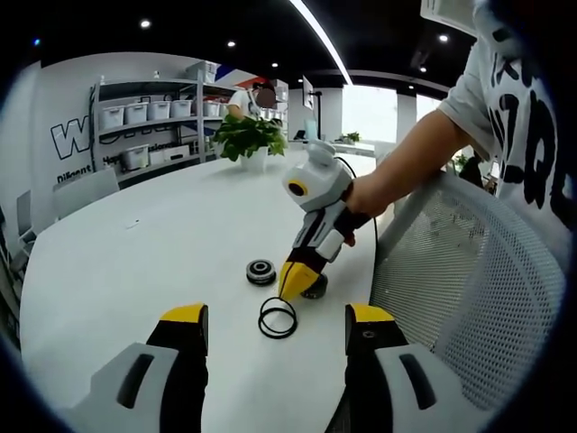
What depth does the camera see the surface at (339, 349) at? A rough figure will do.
7 inches
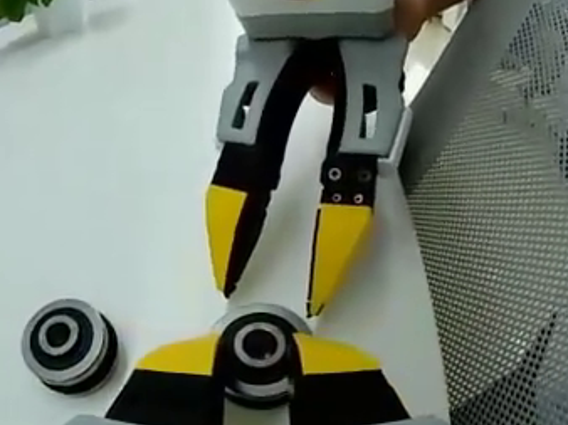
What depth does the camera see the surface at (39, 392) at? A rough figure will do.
5 inches
